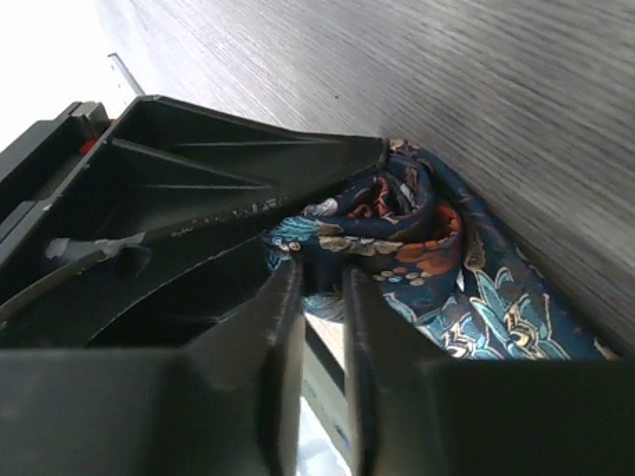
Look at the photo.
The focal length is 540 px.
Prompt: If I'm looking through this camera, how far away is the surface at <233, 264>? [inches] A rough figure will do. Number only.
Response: 6

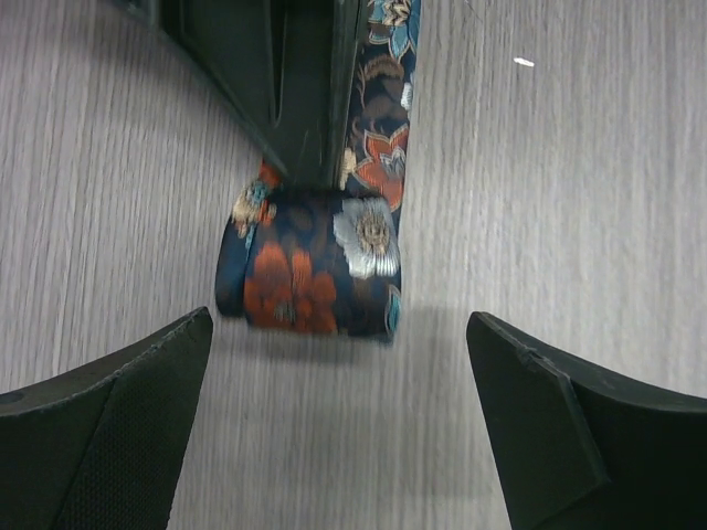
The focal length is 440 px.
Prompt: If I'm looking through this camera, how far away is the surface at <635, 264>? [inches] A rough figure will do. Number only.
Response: 7

